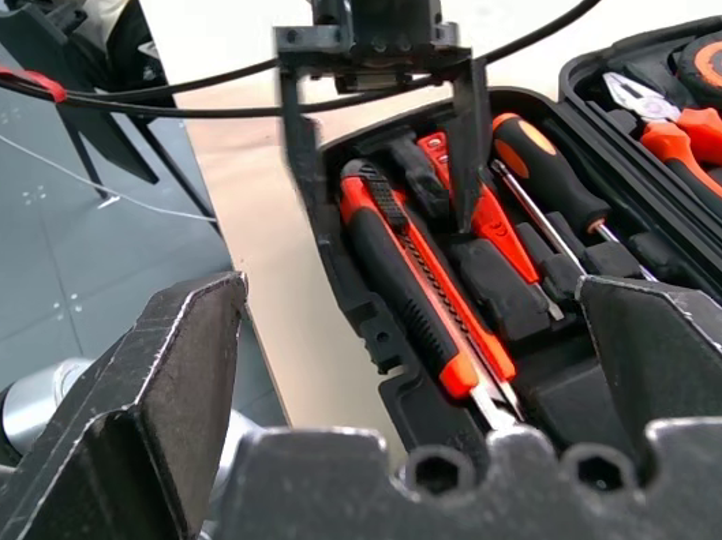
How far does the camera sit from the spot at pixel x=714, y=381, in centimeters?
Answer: 6.3 centimeters or so.
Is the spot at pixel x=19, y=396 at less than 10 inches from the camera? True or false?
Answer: False
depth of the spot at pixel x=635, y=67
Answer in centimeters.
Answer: It's 29.5 centimeters away.
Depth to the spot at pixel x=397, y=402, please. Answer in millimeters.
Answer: 192 millimeters, roughly.
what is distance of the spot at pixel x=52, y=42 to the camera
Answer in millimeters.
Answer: That's 891 millimeters.
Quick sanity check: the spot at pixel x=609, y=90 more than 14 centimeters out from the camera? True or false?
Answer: True
